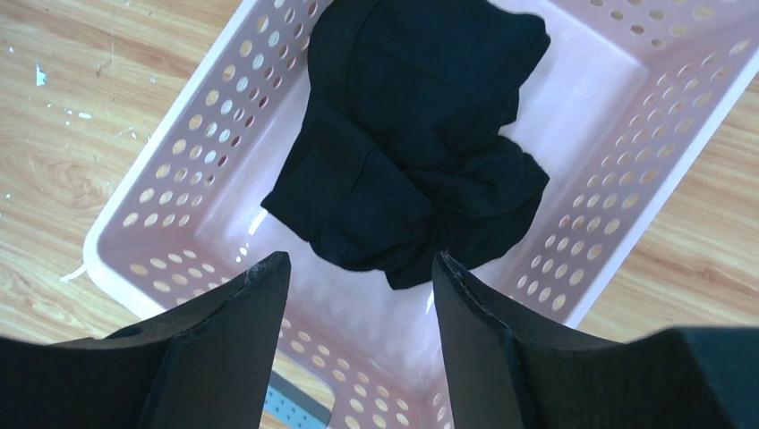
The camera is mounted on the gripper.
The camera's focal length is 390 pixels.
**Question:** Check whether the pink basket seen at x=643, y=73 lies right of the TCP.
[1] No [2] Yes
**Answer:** 2

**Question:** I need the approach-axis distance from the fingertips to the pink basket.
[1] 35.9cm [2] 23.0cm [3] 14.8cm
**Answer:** 3

